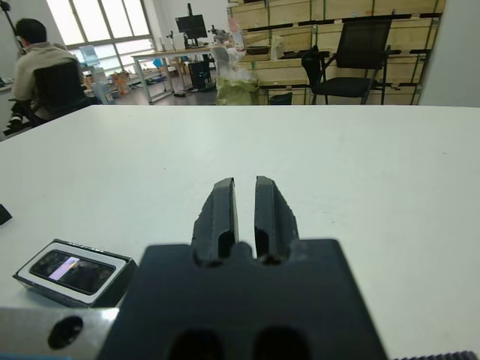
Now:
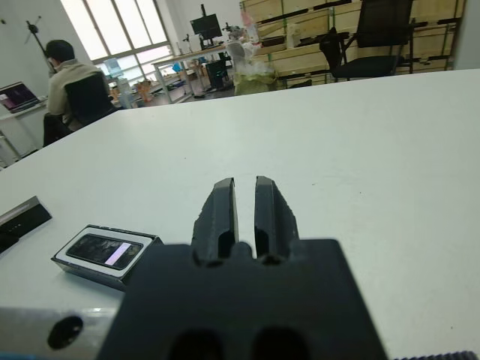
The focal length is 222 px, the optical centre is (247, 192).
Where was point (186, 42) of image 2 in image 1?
[169, 38]
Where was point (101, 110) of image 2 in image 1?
[73, 100]
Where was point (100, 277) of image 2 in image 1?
[67, 302]
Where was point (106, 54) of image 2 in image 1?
[82, 40]
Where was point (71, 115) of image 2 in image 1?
[39, 102]
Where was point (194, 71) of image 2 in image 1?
[176, 68]
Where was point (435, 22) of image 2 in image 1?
[407, 51]
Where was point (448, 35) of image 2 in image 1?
[418, 65]
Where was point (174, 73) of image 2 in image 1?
[154, 67]
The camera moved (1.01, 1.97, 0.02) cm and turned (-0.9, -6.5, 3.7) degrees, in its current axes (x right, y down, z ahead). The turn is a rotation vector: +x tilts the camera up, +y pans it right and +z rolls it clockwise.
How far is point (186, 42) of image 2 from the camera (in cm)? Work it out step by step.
Same point in image 1: (169, 38)
Lens distortion: small
Corrected for the turn = (169, 38) rotated by (0.9, 6.5, -3.7) degrees = (186, 43)
Parallax in y = 43 - 42 = 1 px, too small to triangulate
Depth ≈ 351.3 cm
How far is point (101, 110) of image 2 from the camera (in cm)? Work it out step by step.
Same point in image 1: (73, 100)
Lens distortion: small
Corrected for the turn = (73, 100) rotated by (0.9, 6.5, -3.7) degrees = (105, 113)
Parallax in x = 105 - 101 = 4 px, too small to triangulate
Depth ≈ 208.7 cm
